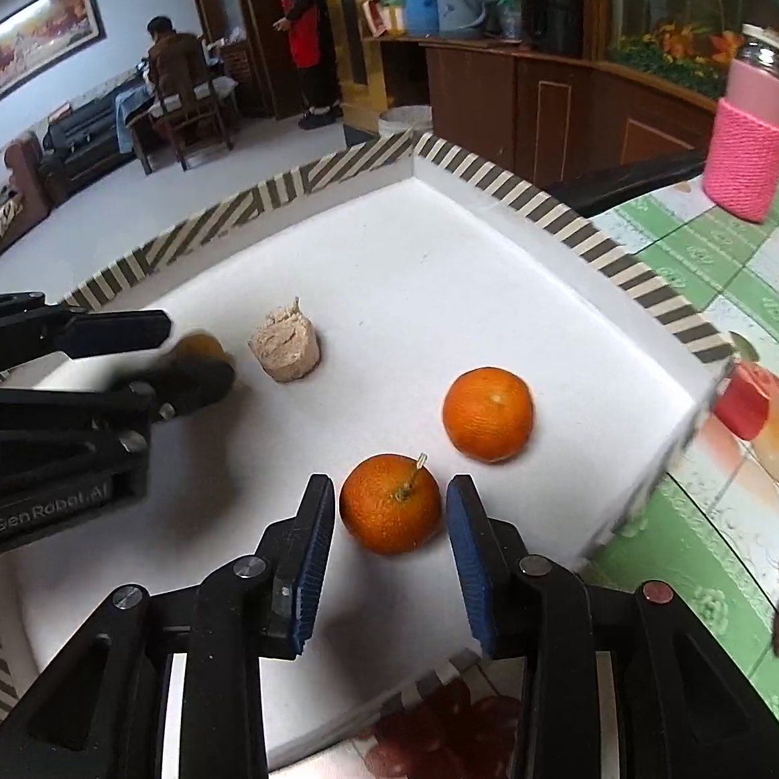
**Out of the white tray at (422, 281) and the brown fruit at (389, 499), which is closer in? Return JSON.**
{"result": "brown fruit"}

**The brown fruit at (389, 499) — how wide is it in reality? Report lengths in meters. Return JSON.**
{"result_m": 0.030}

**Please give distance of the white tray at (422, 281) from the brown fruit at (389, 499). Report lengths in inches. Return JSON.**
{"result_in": 4.8}

